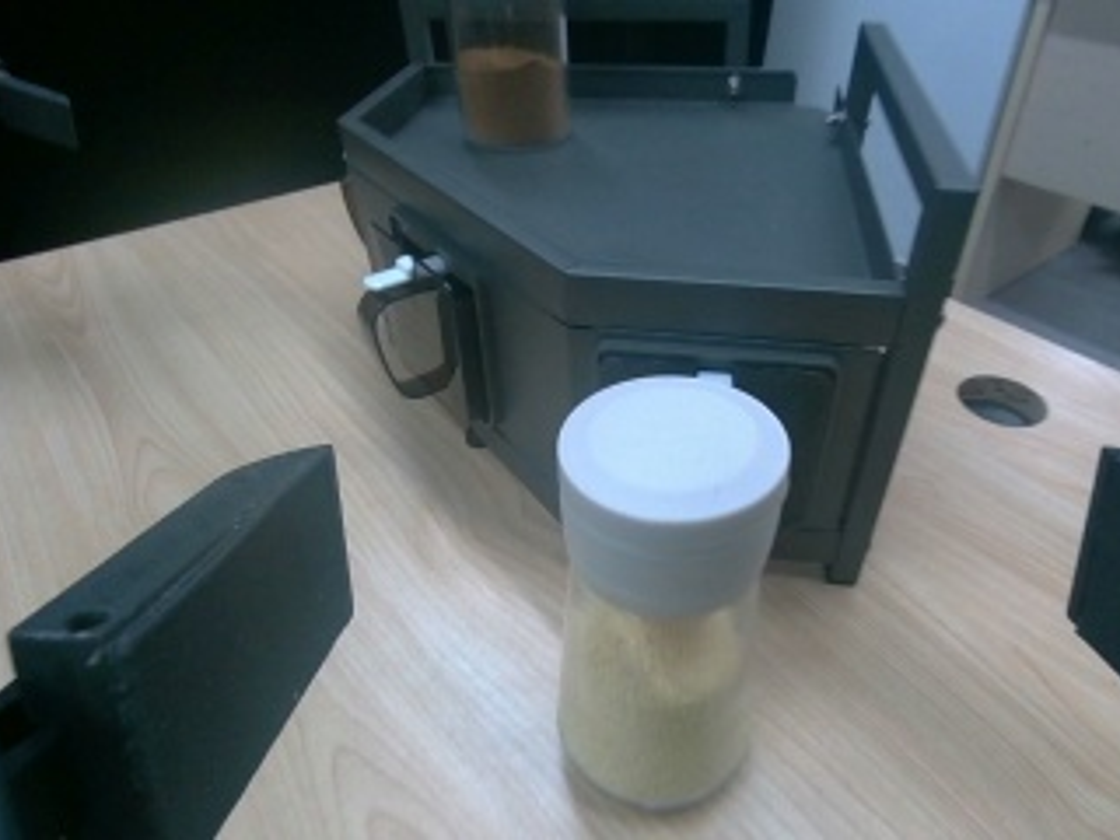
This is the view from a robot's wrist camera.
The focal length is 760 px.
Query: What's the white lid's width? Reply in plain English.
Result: Something like 5.5 cm.
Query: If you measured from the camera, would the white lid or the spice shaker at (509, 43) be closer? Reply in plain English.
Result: The white lid is the nearer one.
